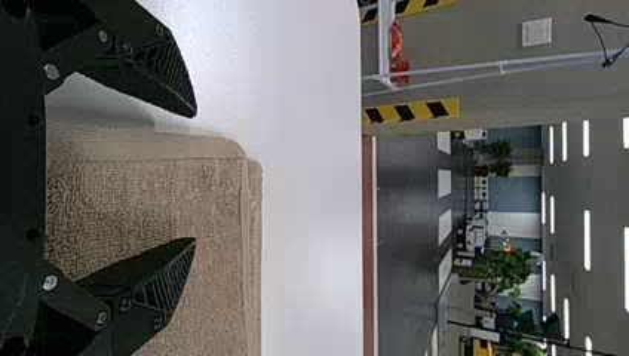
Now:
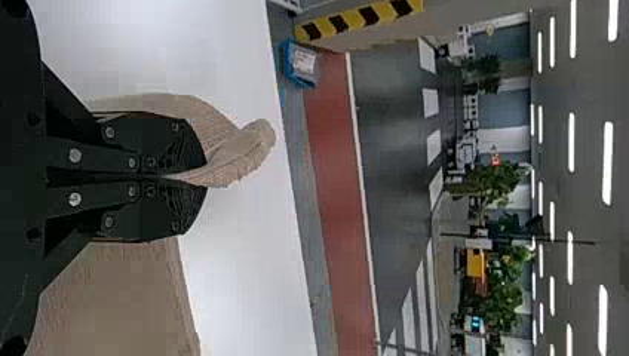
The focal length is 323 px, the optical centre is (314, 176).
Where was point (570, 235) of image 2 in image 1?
[588, 341]
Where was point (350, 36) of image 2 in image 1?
[383, 126]
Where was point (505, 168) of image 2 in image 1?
[516, 256]
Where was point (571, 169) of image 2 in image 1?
[587, 268]
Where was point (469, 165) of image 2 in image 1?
[479, 248]
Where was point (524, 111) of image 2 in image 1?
[535, 199]
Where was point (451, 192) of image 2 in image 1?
[460, 275]
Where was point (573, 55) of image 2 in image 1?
[586, 154]
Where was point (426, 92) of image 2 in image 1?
[441, 173]
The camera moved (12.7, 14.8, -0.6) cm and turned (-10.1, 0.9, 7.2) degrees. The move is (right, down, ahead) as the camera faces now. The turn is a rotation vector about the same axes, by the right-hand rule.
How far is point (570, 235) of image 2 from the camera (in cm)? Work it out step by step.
In image 1: (588, 341)
Lens distortion: small
Without the rotation = (588, 341) rotated by (10.1, -0.9, -7.2) degrees = (577, 241)
Parallax in x = 577 - 570 = 7 px, too small to triangulate
Estimated depth: about 706.2 cm
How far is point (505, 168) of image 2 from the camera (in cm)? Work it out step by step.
In image 1: (516, 256)
Lens distortion: small
Without the rotation = (516, 256) rotated by (10.1, -0.9, -7.2) degrees = (510, 173)
Parallax in x = 510 - 505 = 5 px, too small to triangulate
Estimated depth: about 876.0 cm
